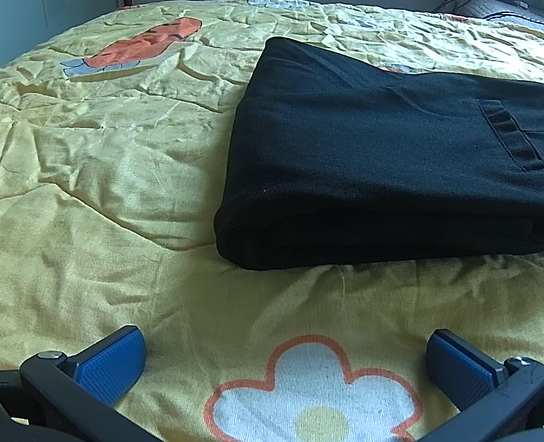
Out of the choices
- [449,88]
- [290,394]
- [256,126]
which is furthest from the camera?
[449,88]

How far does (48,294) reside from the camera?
0.537 ft

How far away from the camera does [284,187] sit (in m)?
0.165

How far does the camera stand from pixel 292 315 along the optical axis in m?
0.157

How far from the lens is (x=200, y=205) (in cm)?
21.2

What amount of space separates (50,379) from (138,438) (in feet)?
0.094

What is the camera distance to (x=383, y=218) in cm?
16.7

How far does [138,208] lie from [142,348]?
0.286ft

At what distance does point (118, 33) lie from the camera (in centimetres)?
51.1

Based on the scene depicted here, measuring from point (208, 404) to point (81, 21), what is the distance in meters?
1.353

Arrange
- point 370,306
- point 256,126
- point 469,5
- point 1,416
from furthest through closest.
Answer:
point 469,5, point 256,126, point 370,306, point 1,416

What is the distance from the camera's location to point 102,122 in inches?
11.43

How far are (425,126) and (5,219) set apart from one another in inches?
9.13

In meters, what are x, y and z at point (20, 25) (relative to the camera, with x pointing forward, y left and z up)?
(0.879, 0.624, 0.482)

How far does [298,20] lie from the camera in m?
0.563

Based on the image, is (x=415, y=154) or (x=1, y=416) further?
(x=415, y=154)

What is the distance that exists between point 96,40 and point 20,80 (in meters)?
0.148

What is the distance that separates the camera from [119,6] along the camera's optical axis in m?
1.380

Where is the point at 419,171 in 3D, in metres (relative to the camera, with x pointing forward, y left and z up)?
(0.179, -0.062, 0.021)

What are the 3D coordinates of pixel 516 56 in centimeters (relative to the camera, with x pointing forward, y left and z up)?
(47.3, -31.1, 21.3)

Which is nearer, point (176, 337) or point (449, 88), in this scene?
point (176, 337)

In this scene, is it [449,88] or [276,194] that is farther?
[449,88]

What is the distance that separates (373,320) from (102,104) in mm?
271
